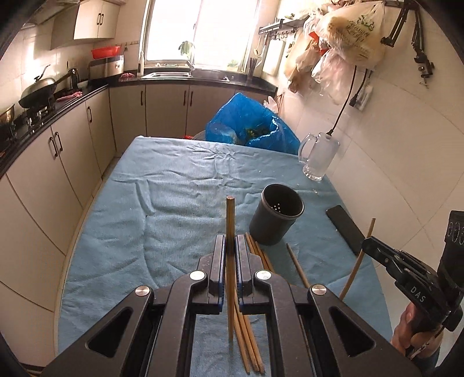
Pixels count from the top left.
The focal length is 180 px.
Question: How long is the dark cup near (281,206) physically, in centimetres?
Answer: 12.2 cm.

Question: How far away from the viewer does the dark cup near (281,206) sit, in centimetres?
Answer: 35.0 cm.

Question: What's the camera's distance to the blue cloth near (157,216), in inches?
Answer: 13.5 in.

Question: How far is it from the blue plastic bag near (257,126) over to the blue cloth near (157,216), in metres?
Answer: 0.706 m.

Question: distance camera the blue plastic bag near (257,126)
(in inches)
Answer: 33.7 in.

